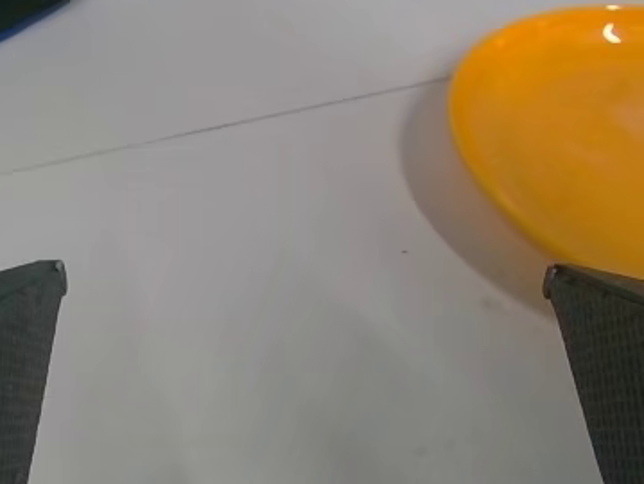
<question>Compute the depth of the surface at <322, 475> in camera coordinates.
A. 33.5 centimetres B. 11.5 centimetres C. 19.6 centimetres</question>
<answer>C.</answer>
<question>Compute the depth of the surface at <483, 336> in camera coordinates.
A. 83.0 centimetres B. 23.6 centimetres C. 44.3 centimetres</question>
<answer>B.</answer>
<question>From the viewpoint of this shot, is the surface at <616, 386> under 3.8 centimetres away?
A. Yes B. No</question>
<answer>B.</answer>
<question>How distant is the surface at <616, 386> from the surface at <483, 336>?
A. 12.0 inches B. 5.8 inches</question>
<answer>B.</answer>
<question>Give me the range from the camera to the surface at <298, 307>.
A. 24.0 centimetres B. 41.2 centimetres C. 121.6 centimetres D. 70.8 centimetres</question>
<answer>A.</answer>
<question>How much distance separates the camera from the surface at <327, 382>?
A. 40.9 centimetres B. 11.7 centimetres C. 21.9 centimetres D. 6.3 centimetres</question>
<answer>C.</answer>
